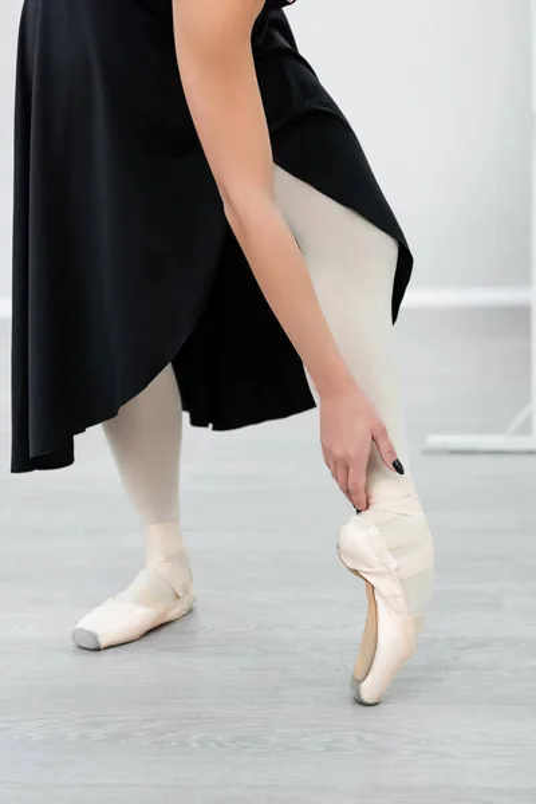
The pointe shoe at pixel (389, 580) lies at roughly 2.3 m from the camera.
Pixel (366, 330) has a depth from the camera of 2.3 m.
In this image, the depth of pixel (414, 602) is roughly 2.3 m.
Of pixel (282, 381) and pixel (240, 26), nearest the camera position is pixel (240, 26).
